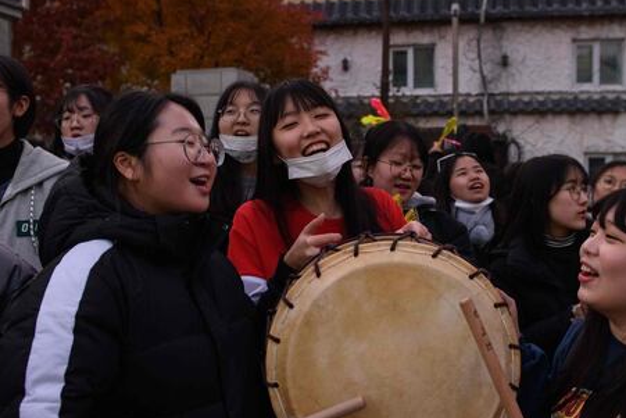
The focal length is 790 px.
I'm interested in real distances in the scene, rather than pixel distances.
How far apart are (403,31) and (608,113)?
5843mm

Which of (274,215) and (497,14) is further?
(497,14)

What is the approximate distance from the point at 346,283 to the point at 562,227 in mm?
1874

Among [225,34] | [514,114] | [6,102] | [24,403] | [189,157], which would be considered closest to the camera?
[24,403]

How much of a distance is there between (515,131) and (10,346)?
20.0 metres

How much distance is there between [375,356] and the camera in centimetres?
205

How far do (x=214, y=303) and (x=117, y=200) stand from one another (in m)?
0.38

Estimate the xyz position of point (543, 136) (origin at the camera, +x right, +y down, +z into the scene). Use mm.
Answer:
(6069, -1901, 20585)

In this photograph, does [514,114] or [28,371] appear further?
[514,114]

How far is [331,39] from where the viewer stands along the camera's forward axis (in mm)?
21592

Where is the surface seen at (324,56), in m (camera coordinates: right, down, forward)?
(0.31, -4.06, 21.06)

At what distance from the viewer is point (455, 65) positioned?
1836cm

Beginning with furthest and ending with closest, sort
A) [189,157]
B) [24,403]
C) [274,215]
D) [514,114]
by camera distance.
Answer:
[514,114]
[274,215]
[189,157]
[24,403]

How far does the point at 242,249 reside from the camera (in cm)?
259

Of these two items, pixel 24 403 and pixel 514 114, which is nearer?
pixel 24 403

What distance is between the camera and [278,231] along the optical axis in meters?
2.65

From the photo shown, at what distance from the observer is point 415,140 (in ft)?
13.2

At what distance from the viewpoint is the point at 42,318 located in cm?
182

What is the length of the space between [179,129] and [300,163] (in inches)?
20.7

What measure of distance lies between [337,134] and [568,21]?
64.6 ft

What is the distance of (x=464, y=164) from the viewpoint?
15.7 feet

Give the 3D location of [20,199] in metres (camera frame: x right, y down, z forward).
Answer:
(-1.24, -0.04, 3.42)

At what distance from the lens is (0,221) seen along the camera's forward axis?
338 centimetres
